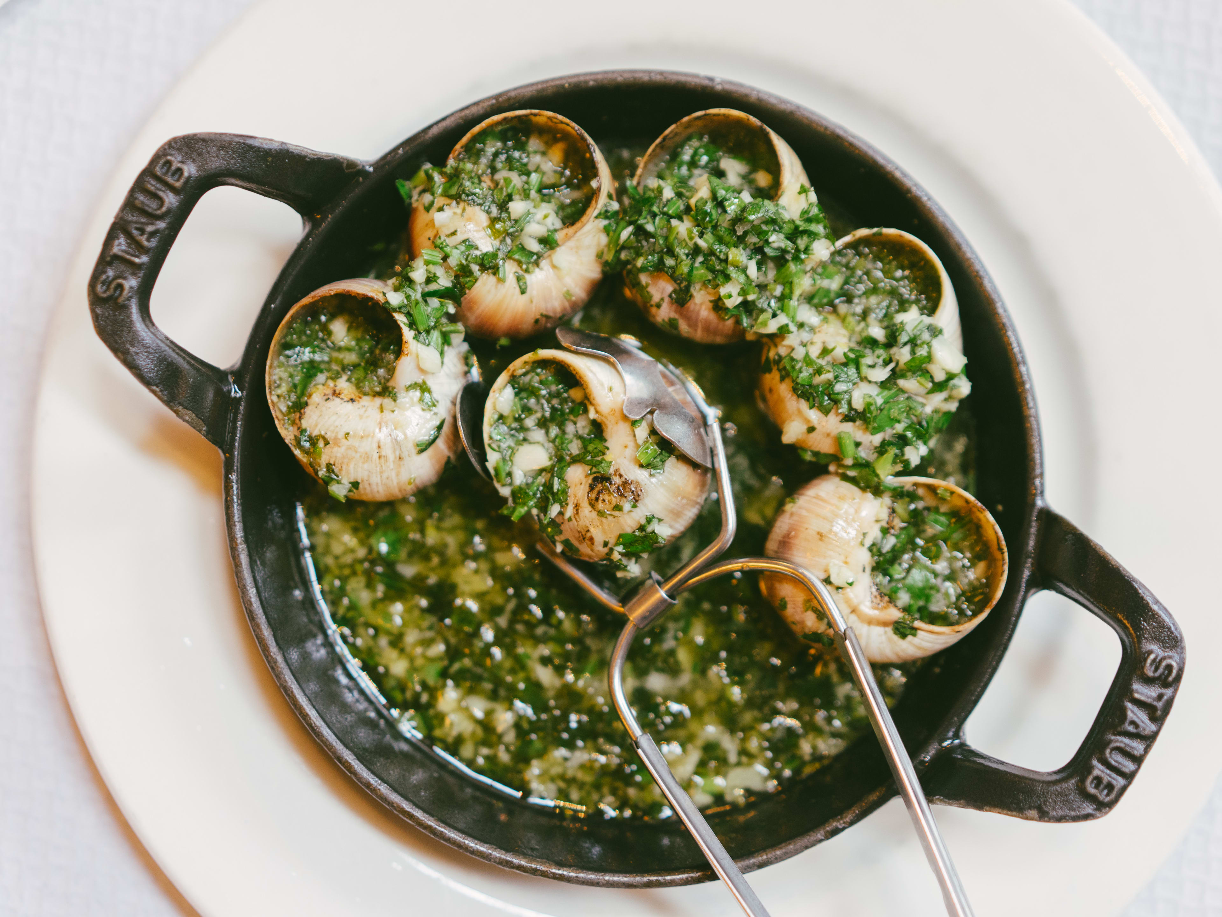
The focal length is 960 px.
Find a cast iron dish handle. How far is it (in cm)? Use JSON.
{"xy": [158, 236], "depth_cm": 15.9}
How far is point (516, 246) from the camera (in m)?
0.175
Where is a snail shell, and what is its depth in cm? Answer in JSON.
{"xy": [846, 553], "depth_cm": 17.2}
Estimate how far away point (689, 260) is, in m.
0.171
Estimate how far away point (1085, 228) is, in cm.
18.4
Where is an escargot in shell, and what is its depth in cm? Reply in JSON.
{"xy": [890, 563], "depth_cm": 17.5}
